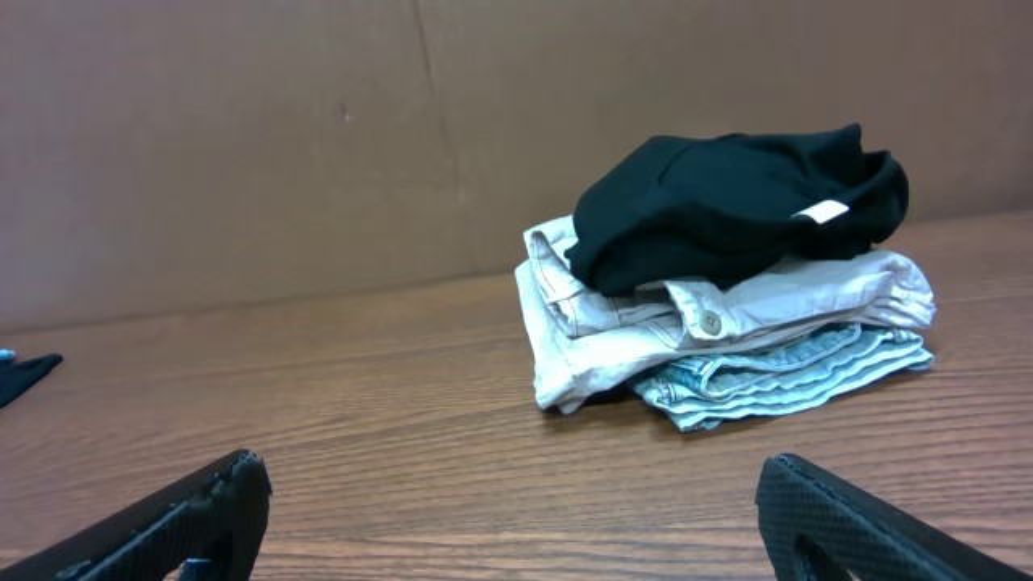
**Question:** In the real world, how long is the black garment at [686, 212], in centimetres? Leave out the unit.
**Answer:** 23.9

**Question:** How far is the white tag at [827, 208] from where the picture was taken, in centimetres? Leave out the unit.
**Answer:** 32.6

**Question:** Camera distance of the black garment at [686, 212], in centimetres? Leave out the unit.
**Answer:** 33.0

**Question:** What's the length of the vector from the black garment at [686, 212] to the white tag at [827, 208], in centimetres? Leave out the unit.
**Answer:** 8.8

